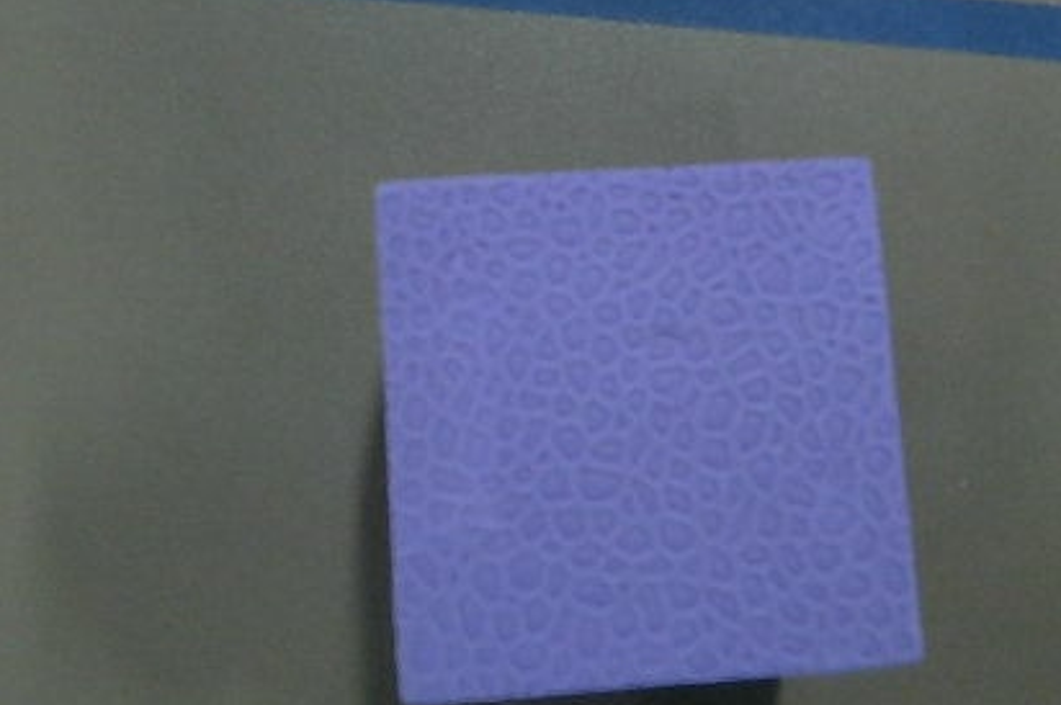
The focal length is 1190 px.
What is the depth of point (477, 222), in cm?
14.1
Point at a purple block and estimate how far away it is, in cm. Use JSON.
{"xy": [647, 487], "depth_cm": 13.8}
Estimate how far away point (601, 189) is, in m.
0.142
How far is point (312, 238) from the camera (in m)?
0.200
